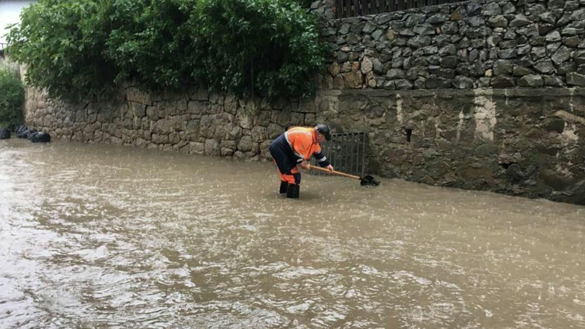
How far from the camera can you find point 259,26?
1022 centimetres

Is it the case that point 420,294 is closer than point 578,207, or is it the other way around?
point 420,294

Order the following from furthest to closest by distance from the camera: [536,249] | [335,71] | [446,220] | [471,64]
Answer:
[335,71] → [471,64] → [446,220] → [536,249]

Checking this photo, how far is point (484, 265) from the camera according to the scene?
205 inches

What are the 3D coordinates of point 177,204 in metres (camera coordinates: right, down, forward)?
(-1.66, 0.59, 8.12)

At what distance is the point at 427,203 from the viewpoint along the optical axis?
783 centimetres

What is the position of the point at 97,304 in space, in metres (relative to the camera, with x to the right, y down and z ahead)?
(-1.50, 1.08, 4.31)

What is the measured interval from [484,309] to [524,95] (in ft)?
15.0

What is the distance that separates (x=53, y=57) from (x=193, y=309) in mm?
12639

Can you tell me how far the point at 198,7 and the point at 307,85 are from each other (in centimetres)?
262

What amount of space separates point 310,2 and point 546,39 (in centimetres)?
463

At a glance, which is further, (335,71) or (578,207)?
(335,71)

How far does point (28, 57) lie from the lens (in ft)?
51.2

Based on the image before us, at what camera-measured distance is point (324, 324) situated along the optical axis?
12.9 ft

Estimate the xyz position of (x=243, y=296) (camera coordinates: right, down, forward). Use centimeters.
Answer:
(-39, 105, 446)

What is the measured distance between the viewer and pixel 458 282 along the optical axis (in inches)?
187

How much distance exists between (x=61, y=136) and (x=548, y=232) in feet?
50.8

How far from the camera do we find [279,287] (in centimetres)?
466

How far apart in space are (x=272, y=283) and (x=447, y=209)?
3.51m

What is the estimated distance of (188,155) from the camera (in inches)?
520

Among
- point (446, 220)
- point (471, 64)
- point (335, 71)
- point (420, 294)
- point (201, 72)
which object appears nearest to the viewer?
point (420, 294)

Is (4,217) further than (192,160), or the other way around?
(192,160)

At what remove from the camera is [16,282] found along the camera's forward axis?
4808 mm
